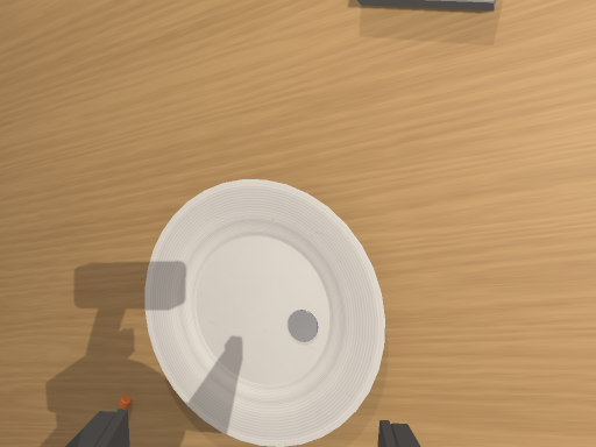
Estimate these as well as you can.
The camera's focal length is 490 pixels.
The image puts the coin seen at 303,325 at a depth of 0.394 m.
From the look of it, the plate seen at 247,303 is 0.415 m from the camera.
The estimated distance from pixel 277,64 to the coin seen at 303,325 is 0.211 m.
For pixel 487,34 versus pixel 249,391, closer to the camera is pixel 487,34.
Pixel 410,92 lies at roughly 0.355 m from the camera.
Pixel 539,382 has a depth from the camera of 0.334 m.
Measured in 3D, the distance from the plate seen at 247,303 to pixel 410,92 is 0.213 m.
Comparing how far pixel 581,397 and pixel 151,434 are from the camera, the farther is pixel 151,434.
